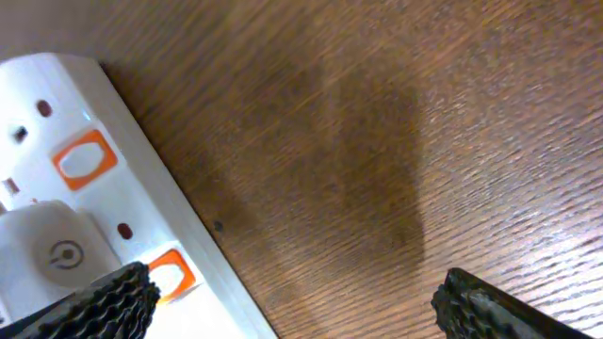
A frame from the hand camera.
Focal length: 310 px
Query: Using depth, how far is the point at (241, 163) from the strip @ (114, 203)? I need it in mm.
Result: 54 mm.
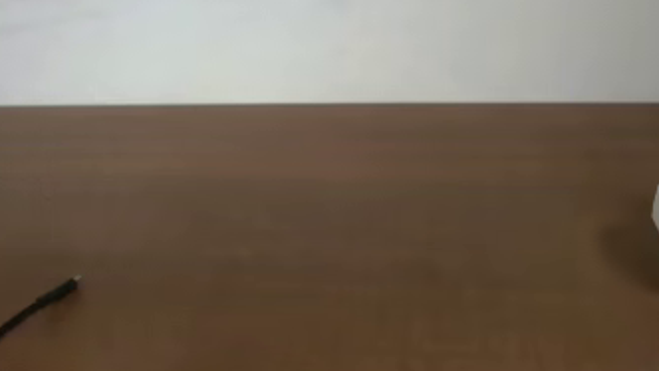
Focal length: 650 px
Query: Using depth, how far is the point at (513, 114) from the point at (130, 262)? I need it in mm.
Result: 367 mm.
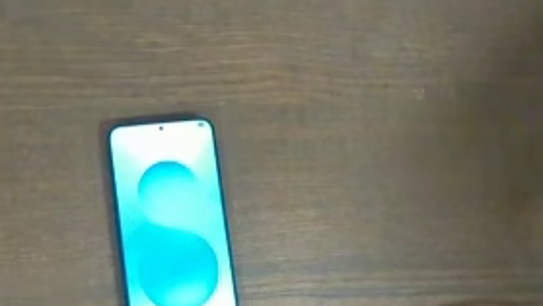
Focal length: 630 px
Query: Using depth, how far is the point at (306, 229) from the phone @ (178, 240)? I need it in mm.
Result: 98 mm.
